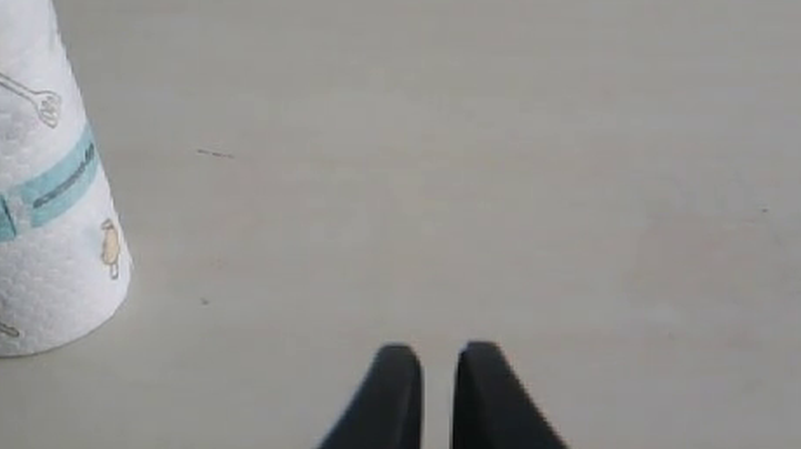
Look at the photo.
Does the roll @ column 9, row 246 lie on the left-hand or right-hand side of the gripper? Answer: left
How far does the arm still need to advance before the fingertips are even with the roll @ column 9, row 246? [centimeters] Round it. Answer: roughly 19 centimetres
